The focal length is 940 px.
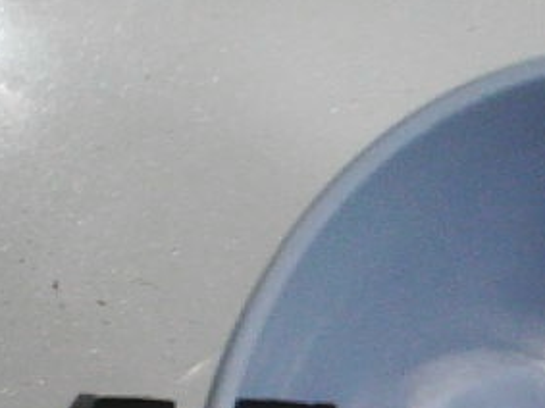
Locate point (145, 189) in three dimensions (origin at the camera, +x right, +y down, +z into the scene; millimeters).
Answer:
(-35, -4, 260)

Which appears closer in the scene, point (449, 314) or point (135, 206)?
point (449, 314)

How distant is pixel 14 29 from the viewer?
0.872ft

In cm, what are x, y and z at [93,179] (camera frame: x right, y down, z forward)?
(-4.9, -0.7, 25.8)

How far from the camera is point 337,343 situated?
0.536ft

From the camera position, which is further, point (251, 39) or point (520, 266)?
point (251, 39)

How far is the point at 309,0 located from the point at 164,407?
0.196m

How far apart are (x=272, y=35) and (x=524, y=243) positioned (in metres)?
0.132

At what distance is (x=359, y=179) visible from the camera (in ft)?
0.438

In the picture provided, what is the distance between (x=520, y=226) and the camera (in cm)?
16.7

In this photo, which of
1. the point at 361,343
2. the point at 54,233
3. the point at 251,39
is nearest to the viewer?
the point at 361,343

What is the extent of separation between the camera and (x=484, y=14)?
295mm

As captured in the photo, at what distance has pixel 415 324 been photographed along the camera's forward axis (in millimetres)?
171

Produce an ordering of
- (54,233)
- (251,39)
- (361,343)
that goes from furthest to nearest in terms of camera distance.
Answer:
1. (251,39)
2. (54,233)
3. (361,343)

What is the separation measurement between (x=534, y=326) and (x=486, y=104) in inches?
2.13

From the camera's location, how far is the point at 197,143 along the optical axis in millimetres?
267

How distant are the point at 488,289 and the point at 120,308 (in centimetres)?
11.0

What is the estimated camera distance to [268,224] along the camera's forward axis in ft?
0.865

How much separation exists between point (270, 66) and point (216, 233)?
0.174 ft

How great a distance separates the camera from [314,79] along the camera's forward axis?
279 millimetres

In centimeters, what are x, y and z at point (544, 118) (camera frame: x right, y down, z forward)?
(4.1, -1.3, 15.0)

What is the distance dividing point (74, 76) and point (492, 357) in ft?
0.475

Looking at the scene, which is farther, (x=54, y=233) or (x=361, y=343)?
(x=54, y=233)
